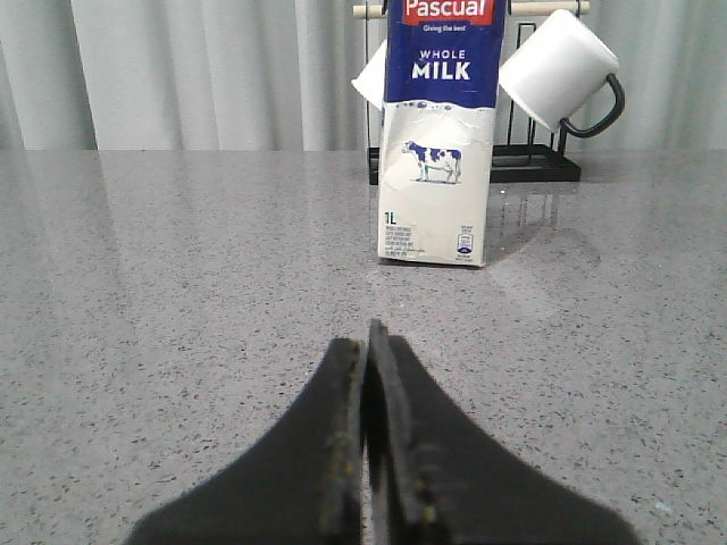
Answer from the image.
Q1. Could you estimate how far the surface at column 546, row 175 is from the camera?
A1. roughly 60 cm

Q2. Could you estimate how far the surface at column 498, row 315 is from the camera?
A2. roughly 33 cm

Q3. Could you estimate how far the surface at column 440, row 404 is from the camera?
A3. roughly 9 cm

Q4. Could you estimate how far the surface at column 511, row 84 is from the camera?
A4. roughly 55 cm

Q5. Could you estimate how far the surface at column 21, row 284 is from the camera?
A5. roughly 38 cm

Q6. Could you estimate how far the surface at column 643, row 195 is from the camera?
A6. roughly 55 cm

